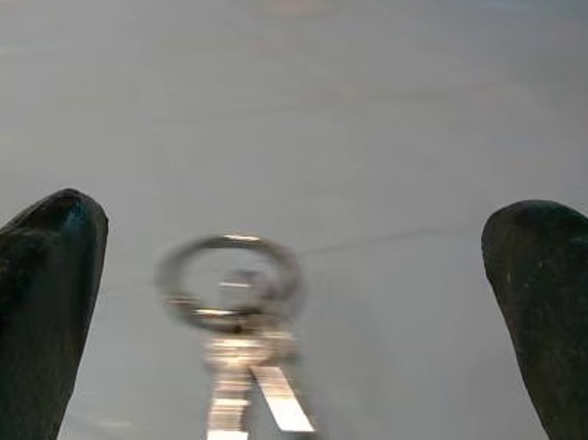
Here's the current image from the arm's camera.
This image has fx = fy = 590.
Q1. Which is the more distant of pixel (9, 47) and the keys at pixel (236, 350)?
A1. pixel (9, 47)

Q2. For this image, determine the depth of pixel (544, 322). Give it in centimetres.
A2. 8.7 cm

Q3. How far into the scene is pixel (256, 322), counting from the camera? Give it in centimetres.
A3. 18.7 cm

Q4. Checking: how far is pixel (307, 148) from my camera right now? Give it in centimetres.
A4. 28.3 cm

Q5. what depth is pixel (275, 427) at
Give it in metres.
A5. 0.161 m

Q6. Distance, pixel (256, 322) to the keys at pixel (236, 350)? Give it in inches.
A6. 0.5 in

